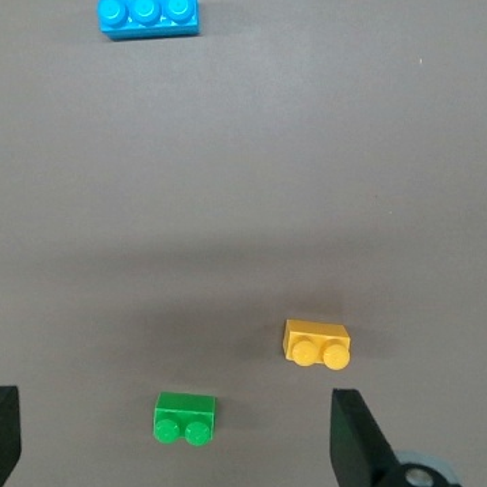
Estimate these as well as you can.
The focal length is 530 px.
If you traced a finger across the picture starting from its right side, would it hit the blue three-stud brick at <147, 14> after the yellow block at <310, 343>?
=> Yes.
Knock the yellow block at <310, 343> into the blue three-stud brick at <147, 14>: which way does the blue three-stud brick at <147, 14> go on camera, left or right?
=> Left.
If this photo were rotated 180 degrees, which would then sit nearer the bottom edge, the blue three-stud brick at <147, 14> or the yellow block at <310, 343>?
=> The blue three-stud brick.
